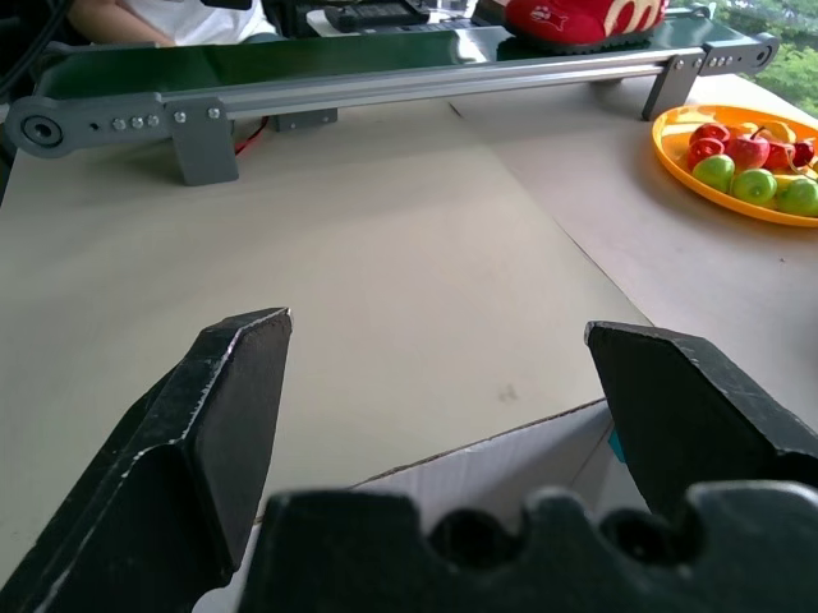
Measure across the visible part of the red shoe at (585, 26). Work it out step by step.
Real span: about 14.2 cm
Edge pixels: (505, 26), (656, 26)
Span in pixels = 656 - 505 = 151 px
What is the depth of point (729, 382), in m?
0.07
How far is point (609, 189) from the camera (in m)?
0.41
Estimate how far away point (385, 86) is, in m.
0.39
